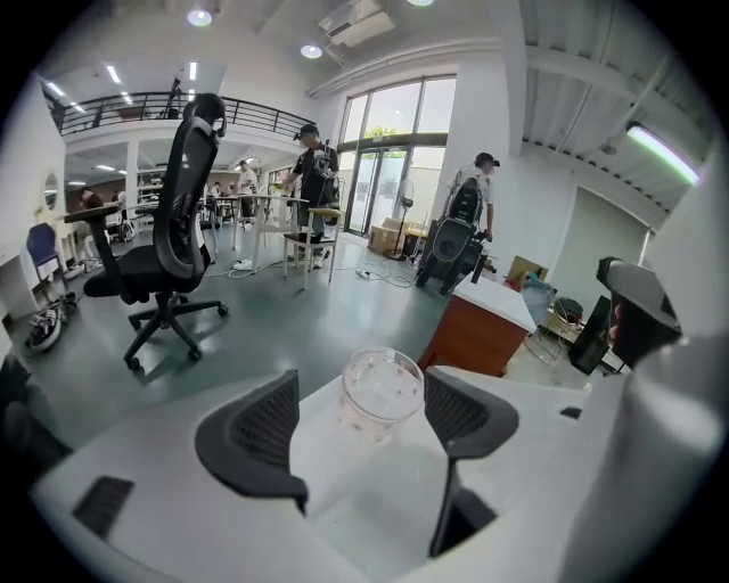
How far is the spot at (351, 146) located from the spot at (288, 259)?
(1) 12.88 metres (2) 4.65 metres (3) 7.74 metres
2
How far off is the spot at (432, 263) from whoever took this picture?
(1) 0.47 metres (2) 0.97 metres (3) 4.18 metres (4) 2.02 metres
4
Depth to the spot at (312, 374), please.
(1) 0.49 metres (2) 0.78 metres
2
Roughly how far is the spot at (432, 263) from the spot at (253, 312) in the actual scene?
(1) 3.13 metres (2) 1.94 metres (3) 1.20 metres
2
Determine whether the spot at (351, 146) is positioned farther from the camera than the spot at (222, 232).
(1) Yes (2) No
1
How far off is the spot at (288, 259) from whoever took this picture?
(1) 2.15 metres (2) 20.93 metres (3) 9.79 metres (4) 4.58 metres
1
